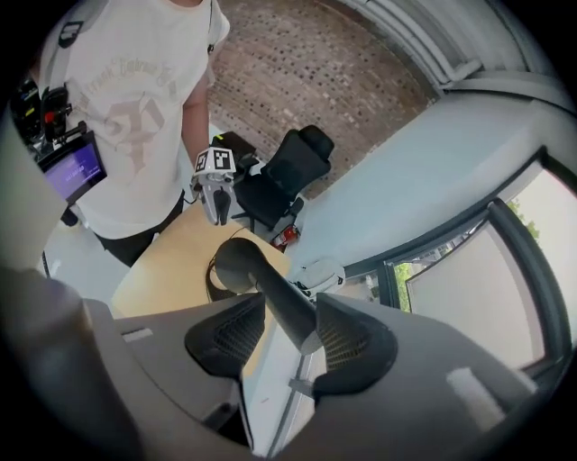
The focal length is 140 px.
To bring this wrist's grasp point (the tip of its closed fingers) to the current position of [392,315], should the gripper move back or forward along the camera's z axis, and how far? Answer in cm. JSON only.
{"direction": "back", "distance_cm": 5.4}

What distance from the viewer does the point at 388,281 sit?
720 mm

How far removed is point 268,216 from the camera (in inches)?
47.10

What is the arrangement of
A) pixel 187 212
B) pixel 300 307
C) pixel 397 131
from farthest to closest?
pixel 397 131 > pixel 187 212 > pixel 300 307

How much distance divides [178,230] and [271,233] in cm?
121.9

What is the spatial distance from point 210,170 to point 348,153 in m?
1.617

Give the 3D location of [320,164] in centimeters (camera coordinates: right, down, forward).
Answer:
(27.4, -58.7, 115.7)

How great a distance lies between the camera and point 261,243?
719 millimetres

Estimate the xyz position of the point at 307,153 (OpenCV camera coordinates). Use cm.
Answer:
(15.7, -67.7, 112.9)

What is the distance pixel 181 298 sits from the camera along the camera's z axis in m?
0.398

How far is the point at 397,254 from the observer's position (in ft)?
2.489

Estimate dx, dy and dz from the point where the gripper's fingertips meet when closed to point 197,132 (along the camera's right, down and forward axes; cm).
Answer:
(-27.8, -34.9, 21.3)

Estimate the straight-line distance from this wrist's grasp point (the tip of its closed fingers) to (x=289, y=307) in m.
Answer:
0.049

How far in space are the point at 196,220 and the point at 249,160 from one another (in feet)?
2.440

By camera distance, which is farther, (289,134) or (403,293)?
(289,134)

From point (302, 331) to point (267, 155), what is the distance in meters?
1.934

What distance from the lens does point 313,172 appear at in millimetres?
1222

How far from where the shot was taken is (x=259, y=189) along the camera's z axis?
1.277m

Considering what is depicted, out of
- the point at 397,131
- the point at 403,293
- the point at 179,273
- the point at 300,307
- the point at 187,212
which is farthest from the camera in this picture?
the point at 397,131

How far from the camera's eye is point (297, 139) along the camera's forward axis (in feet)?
3.513

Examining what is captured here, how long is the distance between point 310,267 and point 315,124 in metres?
1.499

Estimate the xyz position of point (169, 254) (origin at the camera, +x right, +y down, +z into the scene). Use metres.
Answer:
(-0.483, 0.104, 0.436)

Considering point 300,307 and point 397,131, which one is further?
point 397,131

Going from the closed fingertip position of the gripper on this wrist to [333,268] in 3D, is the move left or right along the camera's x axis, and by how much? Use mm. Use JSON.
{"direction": "right", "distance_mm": 310}

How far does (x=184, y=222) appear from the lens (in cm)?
52.2

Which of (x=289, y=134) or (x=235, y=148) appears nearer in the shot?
(x=289, y=134)

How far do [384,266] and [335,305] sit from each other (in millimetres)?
971
